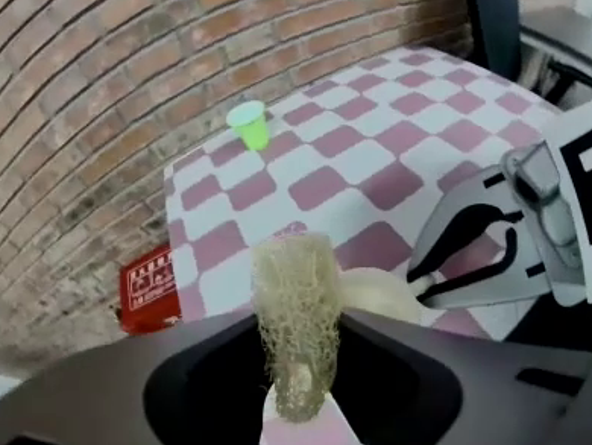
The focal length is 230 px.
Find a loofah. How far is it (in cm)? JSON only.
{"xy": [296, 302], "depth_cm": 8.2}
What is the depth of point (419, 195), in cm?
30.6
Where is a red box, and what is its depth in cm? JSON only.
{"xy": [149, 295], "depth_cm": 57.4}
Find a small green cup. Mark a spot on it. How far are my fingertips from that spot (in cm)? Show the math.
Where the fingertips would meet: pixel (314, 303), depth ≈ 11.0 cm
Small green cup: pixel (246, 119), depth ≈ 40.1 cm
Ahead = object depth - fingertip depth = 40.1 - 11.0 = 29.1 cm
Right of the fingertips ≈ -10.3 cm
Down from the fingertips ≈ -19.7 cm
Total distance = √(ahead² + right² + down²) = √(29.1² + (-10.3)² + (-19.7)²) = 36.6 cm
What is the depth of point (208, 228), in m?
0.366
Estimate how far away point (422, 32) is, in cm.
58.3
